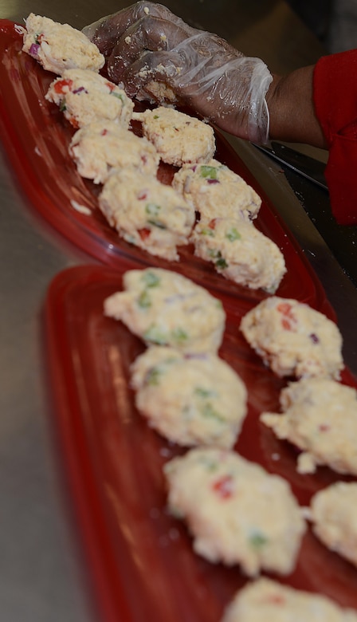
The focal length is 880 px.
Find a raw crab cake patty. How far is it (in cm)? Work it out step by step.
Position in the image: (236, 511)
Edges: (170, 460), (295, 557)
Size in the image = √((295 - 170)² + (557 - 460)²) = 158 px
Physical size ≈ 8.0 cm
Depth = focal length × physical size / size in the image = 880 × 8.0 / 158 = 44.6 cm
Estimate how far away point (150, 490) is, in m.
0.459
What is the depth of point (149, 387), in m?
0.482
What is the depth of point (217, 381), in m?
0.492
